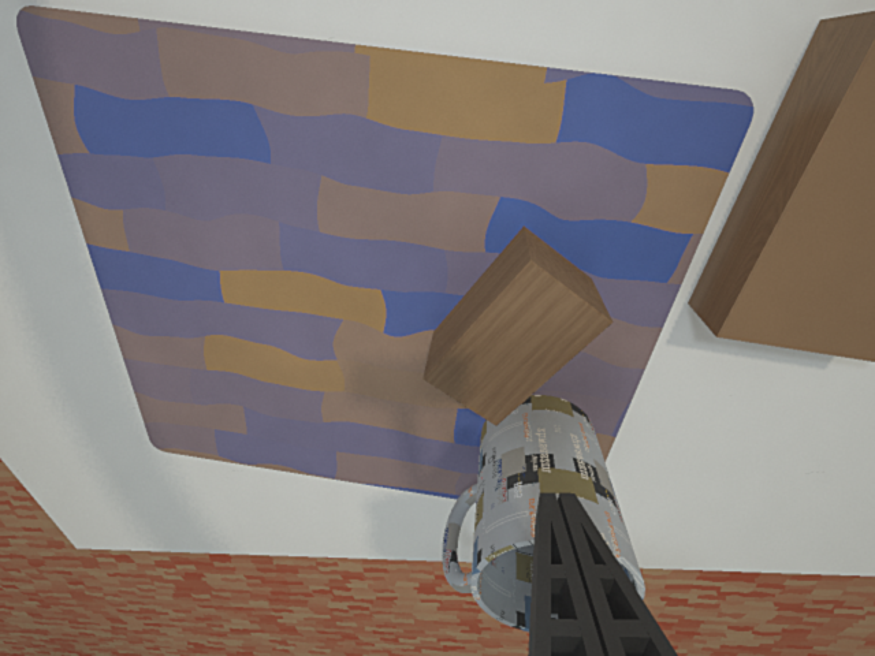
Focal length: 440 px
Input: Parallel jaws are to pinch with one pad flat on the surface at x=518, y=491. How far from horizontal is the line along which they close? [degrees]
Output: 2
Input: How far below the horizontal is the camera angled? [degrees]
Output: 59
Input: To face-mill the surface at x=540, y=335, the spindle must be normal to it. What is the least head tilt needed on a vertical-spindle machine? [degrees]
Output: 0
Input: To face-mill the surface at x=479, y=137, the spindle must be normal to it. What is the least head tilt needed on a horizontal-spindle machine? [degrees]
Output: 90
